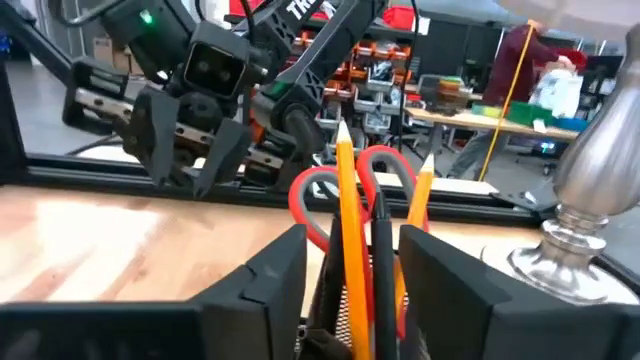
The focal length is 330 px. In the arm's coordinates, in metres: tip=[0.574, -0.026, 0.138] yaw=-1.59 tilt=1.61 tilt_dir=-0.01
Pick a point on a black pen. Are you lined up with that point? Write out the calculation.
Black pen: pixel (380, 250)
Going straight down, the gripper lands at: (335, 345)
Offset right in the image: about 0.016 m
Offset up in the image: about 0.021 m
Image right, in the arm's axes = (cos(yaw), sin(yaw)) = (cos(-1.59), sin(-1.59)) = (-0.019, -1.000)
Image up, in the arm's axes = (-sin(yaw), cos(yaw)) = (1.000, -0.019)
Move = offset right * image right + offset up * image up = 0.016 * (-0.019, -1.000) + 0.021 * (1.000, -0.019) = (0.021, -0.016) m
Goal = tip + move = (0.574, -0.026) + (0.021, -0.016) = (0.595, -0.042) m
Length of the move = sqrt(0.021^2 + (-0.016)^2) = 0.026 m
Lined up (within 0.02 m)? 0.026 >= 0.02, so no
